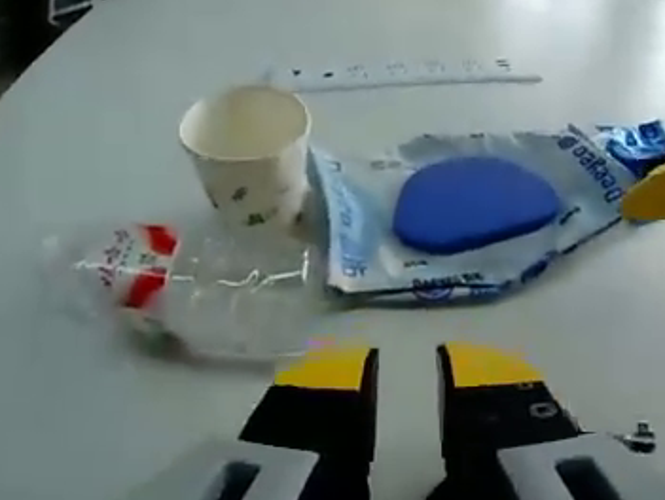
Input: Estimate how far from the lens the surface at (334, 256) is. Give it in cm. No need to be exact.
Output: The surface at (334, 256) sits about 21 centimetres away.
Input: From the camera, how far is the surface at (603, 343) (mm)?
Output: Approximately 183 millimetres.
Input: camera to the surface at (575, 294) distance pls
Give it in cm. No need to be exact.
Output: 20 centimetres.
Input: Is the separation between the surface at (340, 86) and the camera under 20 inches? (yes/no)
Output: Yes.
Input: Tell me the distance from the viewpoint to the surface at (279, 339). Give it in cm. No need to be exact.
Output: That's 19 centimetres.
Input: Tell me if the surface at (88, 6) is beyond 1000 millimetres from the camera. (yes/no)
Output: Yes.
